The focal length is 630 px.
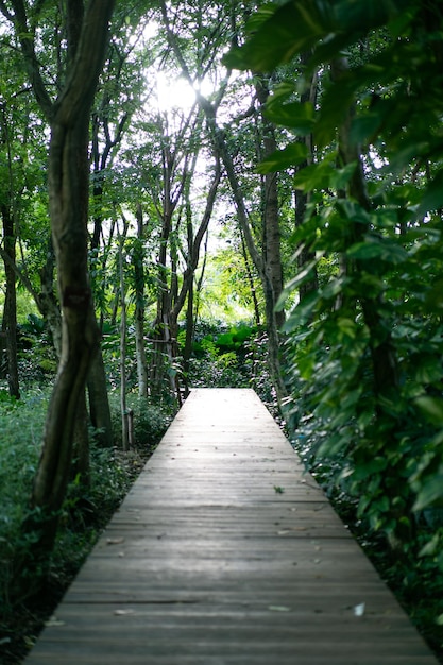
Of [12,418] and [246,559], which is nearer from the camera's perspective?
[246,559]

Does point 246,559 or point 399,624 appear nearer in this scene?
point 399,624

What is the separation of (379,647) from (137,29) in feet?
28.6

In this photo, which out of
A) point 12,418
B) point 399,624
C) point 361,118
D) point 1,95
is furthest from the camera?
point 1,95

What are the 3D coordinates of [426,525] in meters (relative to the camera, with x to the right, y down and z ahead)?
(1.22, 1.14, 3.73)

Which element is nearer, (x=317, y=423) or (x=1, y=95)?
(x=317, y=423)

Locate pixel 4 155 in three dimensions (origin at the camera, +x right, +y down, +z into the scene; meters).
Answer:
(-2.92, -2.38, 8.48)

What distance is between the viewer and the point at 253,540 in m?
2.87

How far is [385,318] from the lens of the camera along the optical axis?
2.68 m

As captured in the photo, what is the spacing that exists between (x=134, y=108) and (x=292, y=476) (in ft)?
20.0

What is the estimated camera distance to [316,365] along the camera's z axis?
3004 mm

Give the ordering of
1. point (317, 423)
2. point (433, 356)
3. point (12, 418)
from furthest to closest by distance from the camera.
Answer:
point (12, 418)
point (317, 423)
point (433, 356)

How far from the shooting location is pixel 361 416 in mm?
2682

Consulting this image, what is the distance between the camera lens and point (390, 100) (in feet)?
5.60

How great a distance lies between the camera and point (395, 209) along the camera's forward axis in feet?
9.20

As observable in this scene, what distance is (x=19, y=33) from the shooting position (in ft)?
18.9

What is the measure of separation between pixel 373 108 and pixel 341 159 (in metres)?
1.20

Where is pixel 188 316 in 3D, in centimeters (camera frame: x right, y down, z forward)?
(-66, -33, 1260)

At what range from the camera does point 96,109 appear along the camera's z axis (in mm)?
7512

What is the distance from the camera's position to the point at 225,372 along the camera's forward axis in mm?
12953

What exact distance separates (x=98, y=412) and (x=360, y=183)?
139 inches

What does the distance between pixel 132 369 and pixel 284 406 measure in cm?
283

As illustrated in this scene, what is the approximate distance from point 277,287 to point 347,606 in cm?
701
